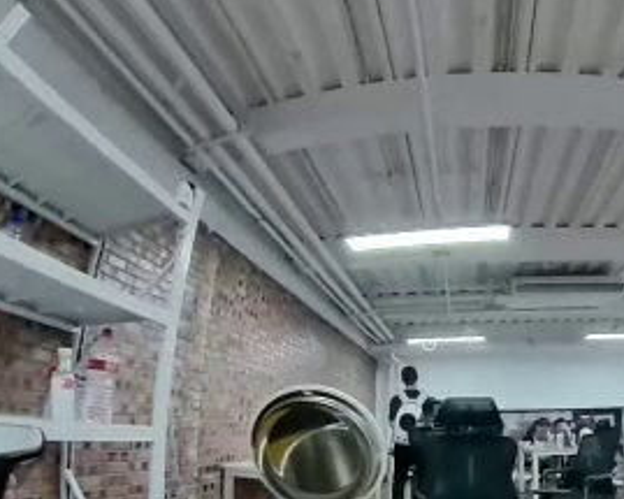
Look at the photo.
(1) camera to the lid located at (312, 453) distance pls
Report lengths in metres. Just the number.
Solution: 0.27
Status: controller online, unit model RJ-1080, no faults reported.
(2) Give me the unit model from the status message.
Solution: The unit model is RJ-1080.
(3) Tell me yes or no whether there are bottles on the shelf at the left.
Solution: Yes, there are bottles there.
(4) farther from camera: the spot at pixel (423, 305) than the spot at pixel (286, 386)? Yes or no?
Solution: Yes.
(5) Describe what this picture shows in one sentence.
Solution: A shiny round metal container is seen up close in a large room with shelves along a wall, office chairs and people in the background.
(6) Determine whether the spot at pixel (578, 342) is positioned at a distance of less than 8m from the camera. Yes or no?
Solution: Yes.
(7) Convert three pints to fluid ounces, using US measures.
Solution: Three US pints is 48 US fluid ounces.
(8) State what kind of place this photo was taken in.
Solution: It was taken in an indoor workspace with a brick wall and a corrugated ceiling.
